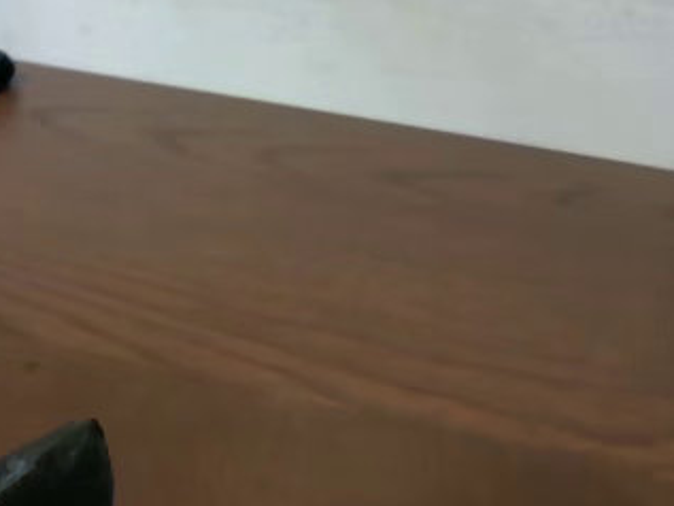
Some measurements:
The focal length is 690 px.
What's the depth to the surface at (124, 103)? About 64.4 centimeters
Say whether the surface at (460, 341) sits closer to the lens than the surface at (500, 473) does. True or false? False
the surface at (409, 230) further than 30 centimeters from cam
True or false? True
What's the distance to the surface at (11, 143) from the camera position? About 57.0 centimeters
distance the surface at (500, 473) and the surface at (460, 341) About 8.8 centimeters
